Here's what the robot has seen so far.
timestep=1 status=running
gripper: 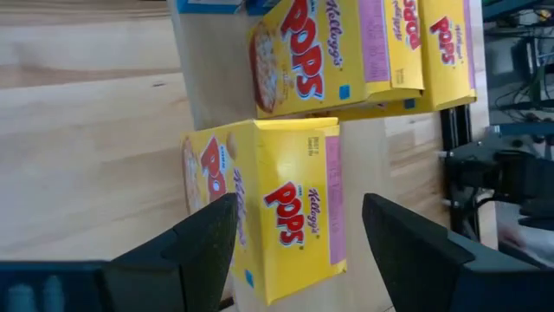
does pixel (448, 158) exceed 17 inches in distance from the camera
yes

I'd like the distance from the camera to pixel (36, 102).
approx. 10.9 inches

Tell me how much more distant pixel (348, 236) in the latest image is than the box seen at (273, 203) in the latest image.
approx. 7.3 inches

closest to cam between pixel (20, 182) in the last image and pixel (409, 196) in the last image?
pixel (20, 182) in the last image

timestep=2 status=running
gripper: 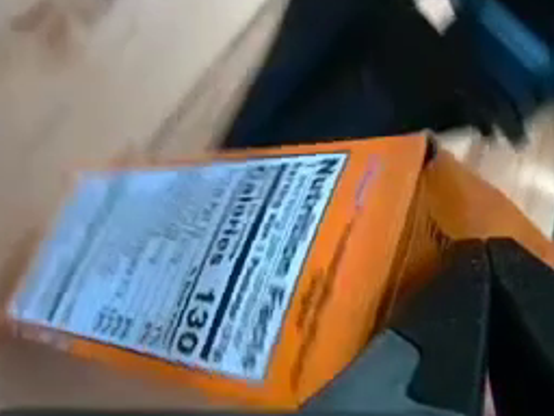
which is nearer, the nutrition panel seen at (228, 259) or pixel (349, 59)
the nutrition panel seen at (228, 259)

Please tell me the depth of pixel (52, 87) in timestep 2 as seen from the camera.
approx. 7.6 inches

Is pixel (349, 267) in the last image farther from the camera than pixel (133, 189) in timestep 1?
no

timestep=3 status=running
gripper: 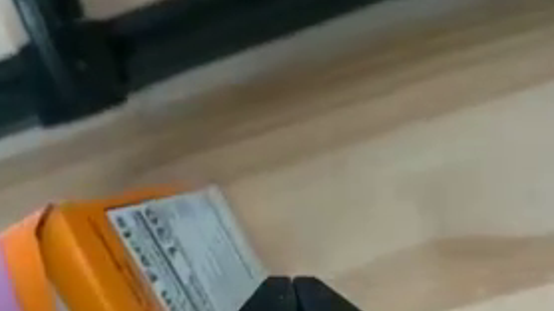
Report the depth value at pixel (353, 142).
approx. 7.8 inches

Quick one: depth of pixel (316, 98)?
approx. 7.8 inches

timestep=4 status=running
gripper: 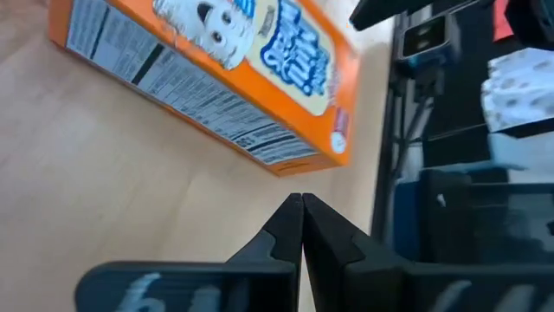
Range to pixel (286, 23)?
approx. 4.6 inches

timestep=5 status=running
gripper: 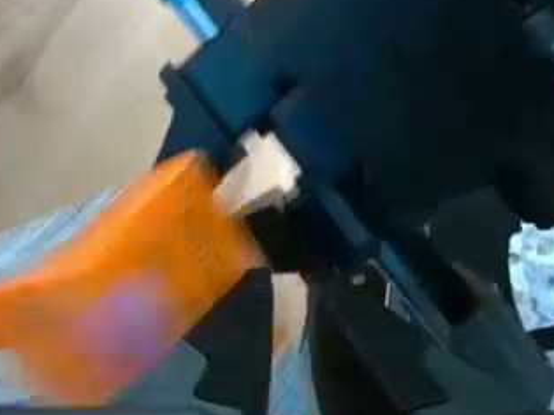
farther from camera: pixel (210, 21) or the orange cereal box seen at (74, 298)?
pixel (210, 21)

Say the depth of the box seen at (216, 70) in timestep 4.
approx. 3.7 inches

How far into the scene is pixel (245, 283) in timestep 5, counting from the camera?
approx. 3.8 inches

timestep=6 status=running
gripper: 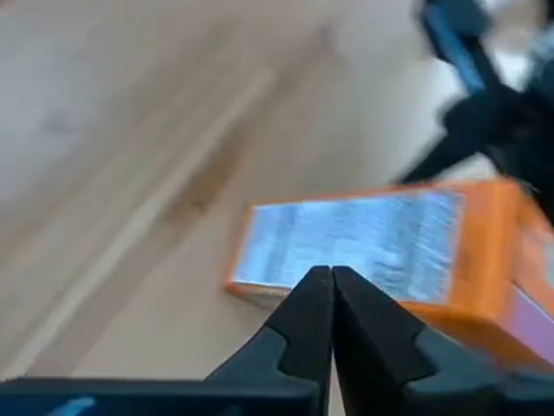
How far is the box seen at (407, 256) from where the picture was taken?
approx. 5.4 inches

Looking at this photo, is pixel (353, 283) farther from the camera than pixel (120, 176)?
no

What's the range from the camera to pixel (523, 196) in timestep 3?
approx. 7.7 inches

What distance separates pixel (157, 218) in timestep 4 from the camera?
approx. 4.4 inches

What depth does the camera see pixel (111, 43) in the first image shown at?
approx. 12.1 inches

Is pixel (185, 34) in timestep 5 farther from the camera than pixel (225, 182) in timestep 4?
yes

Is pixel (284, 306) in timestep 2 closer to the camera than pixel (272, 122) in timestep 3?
yes

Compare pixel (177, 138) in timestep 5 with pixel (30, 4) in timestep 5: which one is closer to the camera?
pixel (177, 138) in timestep 5

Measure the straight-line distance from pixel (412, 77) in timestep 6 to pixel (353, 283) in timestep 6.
approx. 10.9 inches

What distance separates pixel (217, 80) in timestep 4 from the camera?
approx. 3.8 inches

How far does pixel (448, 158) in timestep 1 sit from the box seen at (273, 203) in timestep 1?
approx. 23.4 inches

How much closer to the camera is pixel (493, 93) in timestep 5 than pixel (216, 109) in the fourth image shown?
0.9 inches

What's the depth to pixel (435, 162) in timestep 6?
approx. 8.7 inches

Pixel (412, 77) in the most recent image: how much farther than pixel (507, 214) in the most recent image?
approx. 8.3 inches

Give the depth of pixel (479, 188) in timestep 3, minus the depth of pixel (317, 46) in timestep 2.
1.3 inches

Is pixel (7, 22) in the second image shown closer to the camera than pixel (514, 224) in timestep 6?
no

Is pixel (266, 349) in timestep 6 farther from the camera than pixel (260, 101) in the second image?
no

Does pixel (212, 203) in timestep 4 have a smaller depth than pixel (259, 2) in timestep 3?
yes

